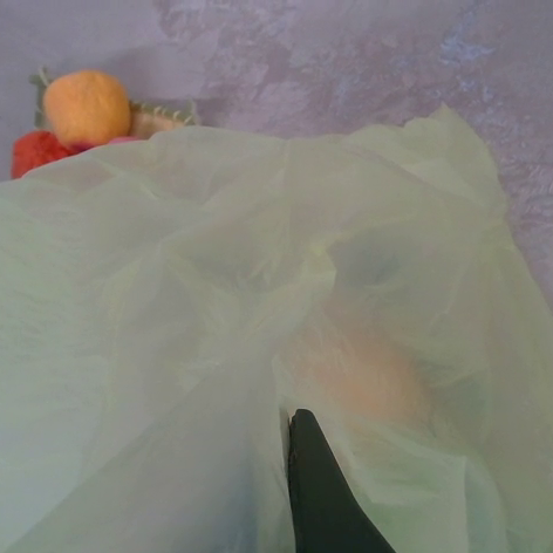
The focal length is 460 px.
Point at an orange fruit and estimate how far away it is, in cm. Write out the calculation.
Location: (88, 106)
Edge pixels: (48, 120), (127, 97)
Span in the image = √((127 - 48)² + (120 - 97)²) = 82 px
Real span ≈ 6.3 cm
Depth = focal length × real span / span in the image = 460 × 6.3 / 82 = 35.3 cm
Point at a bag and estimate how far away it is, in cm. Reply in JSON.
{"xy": [382, 293], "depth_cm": 23.7}
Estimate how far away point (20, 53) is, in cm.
51.0
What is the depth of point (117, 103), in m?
0.367
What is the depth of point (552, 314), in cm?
24.4
